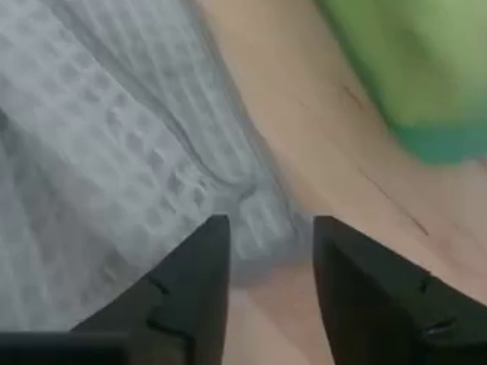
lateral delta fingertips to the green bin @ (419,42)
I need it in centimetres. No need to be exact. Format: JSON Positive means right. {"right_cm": 5}
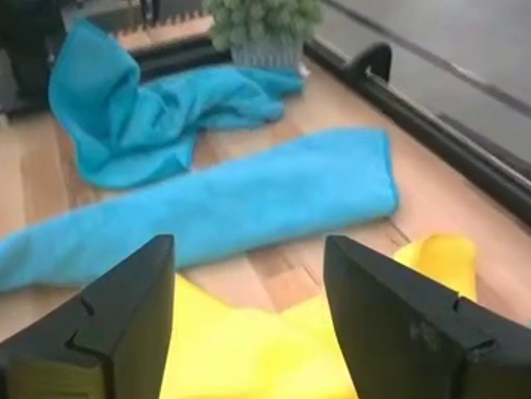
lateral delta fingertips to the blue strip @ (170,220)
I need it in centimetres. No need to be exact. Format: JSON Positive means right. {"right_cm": -4}
